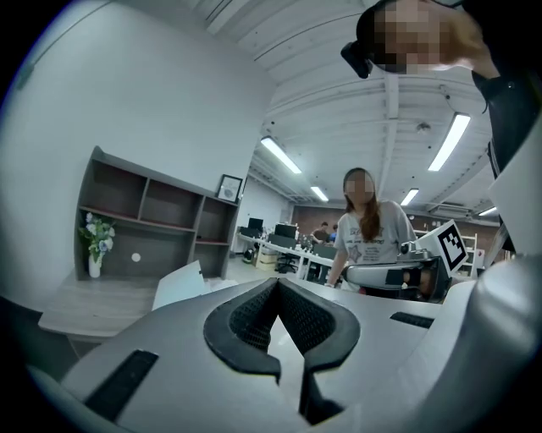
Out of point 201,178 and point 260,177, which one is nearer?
point 201,178

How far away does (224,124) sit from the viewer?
0.838 metres

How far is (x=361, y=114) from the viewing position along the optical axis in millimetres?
1335

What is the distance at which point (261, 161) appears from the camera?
3140mm

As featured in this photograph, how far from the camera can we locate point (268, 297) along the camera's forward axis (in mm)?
87

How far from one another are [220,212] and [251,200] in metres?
3.349

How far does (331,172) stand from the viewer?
316.4cm

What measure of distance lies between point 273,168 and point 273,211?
1.961 m

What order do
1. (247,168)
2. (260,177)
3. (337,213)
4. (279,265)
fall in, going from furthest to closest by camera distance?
1. (337,213)
2. (260,177)
3. (279,265)
4. (247,168)

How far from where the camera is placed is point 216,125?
31.02 inches

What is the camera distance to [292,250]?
277.1 cm

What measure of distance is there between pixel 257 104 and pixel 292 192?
156.49 inches

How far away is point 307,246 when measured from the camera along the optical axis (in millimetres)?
2836

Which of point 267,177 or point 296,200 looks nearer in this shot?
point 267,177

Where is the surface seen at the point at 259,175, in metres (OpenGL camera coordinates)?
(-0.478, 1.355, -4.178)

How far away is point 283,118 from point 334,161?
1.541 meters

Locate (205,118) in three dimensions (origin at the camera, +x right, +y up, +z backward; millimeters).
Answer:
(-482, 685, -713)

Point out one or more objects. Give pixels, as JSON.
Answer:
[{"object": "folder", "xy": [179, 283]}]
